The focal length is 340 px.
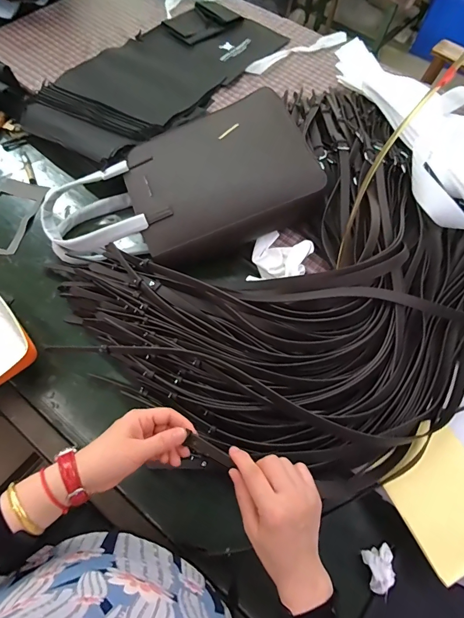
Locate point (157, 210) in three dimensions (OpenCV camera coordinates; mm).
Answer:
(-144, -192, 669)

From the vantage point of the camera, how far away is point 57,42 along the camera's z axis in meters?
1.00

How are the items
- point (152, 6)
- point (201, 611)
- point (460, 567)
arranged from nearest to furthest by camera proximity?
point (201, 611), point (460, 567), point (152, 6)

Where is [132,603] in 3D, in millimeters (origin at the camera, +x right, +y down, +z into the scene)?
(-88, 261, 305)

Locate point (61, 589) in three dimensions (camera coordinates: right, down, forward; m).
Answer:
(-0.149, 0.245, 0.301)

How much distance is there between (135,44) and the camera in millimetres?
1000

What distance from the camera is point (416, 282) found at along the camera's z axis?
0.65 m

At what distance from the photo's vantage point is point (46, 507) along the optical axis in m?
0.36

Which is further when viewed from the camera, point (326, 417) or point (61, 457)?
point (326, 417)

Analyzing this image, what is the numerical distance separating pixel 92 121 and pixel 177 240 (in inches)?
15.59

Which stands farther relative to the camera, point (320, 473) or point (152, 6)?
point (152, 6)

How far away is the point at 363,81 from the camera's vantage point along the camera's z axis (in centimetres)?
92.6

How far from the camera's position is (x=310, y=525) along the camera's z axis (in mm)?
350

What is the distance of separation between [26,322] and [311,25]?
2.50 meters

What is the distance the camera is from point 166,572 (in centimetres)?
38.9

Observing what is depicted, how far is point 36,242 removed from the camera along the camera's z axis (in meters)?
0.74

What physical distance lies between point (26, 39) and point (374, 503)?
1427 millimetres

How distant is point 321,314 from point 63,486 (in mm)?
441

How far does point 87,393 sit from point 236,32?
1128mm

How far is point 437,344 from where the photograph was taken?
1.980ft

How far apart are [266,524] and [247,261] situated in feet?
1.75

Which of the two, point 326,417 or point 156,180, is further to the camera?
point 156,180

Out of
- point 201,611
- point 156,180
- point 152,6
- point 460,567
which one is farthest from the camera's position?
point 152,6
